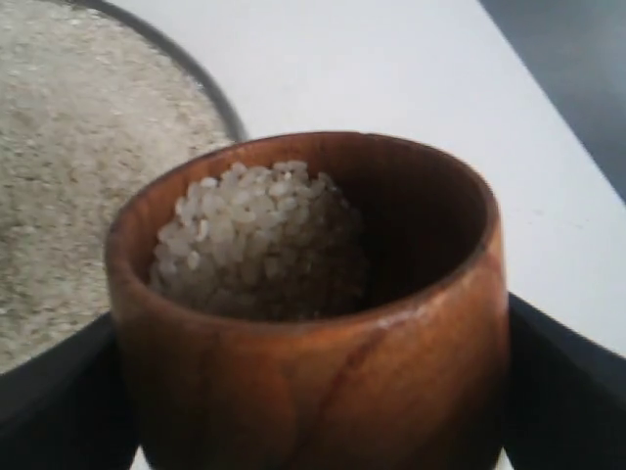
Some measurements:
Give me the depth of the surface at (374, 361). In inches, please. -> Its depth is about 2.5 inches.
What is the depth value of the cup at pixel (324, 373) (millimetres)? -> Depth: 63 millimetres.
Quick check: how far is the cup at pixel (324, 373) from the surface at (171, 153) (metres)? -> Estimated: 0.208 metres.
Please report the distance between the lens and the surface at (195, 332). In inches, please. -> The camera is 2.5 inches from the surface at (195, 332).
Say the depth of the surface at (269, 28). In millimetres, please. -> It's roughly 326 millimetres from the lens.
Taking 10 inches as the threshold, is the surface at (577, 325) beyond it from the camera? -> Yes.
